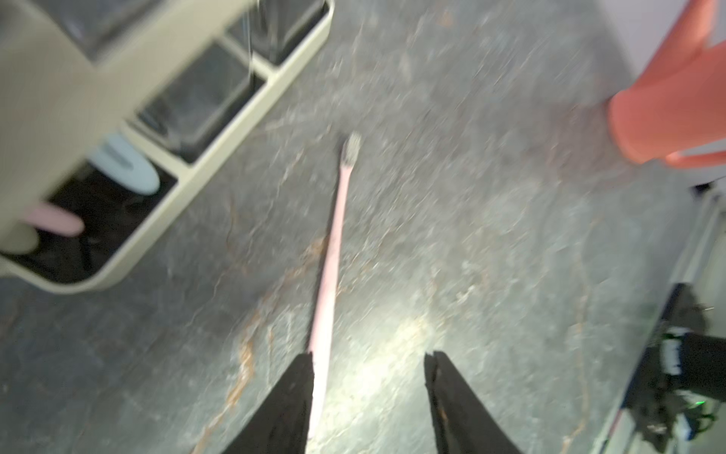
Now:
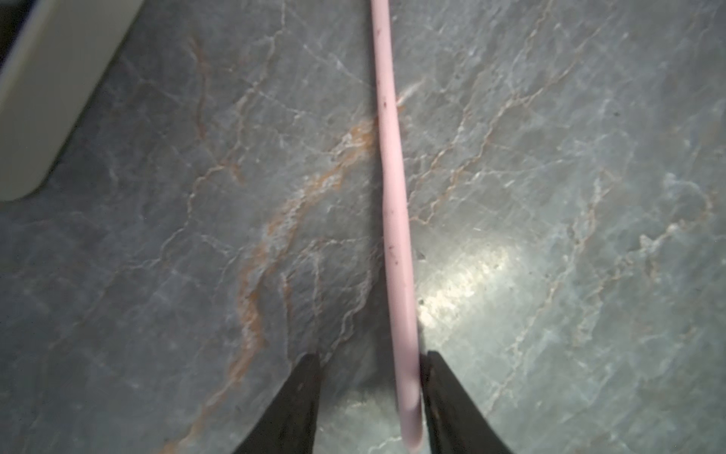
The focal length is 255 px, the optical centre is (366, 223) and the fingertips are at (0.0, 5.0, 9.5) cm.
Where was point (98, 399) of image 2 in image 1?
[126, 432]
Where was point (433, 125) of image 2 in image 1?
[352, 241]
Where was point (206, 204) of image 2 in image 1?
[226, 287]
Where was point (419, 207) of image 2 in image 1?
[346, 283]
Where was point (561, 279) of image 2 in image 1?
[422, 319]
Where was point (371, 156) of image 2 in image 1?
[321, 257]
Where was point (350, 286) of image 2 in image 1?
[309, 331]
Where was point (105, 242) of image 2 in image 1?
[156, 314]
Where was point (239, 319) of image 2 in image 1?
[239, 359]
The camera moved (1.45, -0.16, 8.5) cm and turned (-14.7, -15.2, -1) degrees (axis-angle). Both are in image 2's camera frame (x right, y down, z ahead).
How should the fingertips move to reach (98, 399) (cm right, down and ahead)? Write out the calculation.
Same point in image 1: (126, 432)
Lens distortion: small
Without the rotation = (126, 432) rotated by (14.7, 15.2, 1) degrees = (249, 315)
Disparity in x = 249 - 98 = 151 px
Pixels from centre = 249 - 366 = -117 px
Depth = (focal length * move right - pixels from centre * move ahead) / disparity = (255 * 1.45 - (-117) * 8.5) / 151 = (369.75 - (-994.5)) / 151 = 1364.25 / 151 = 9.0 cm
Right of the camera: about -9.5 cm
Down from the camera: about 5.8 cm
From the fingertips = (right, down, depth) - fingertips = (-9.5, 5.8, 9.0) - (0.0, 5.0, 9.5) = (-9.5, 0.8, -0.5) cm
Would the fingertips close on that exact spot? no
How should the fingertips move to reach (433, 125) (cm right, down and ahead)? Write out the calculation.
Same point in image 1: (352, 241)
Lens distortion: small, but non-square pixels can throw off triangulation
Estimated depth: about 9.2 cm
Right of the camera: about 2.5 cm
Down from the camera: about -3.3 cm
From the fingertips = (right, down, depth) - fingertips = (2.5, -3.3, 9.2) - (0.0, 5.0, 9.5) = (2.5, -8.3, -0.3) cm
Would the fingertips close on that exact spot? no
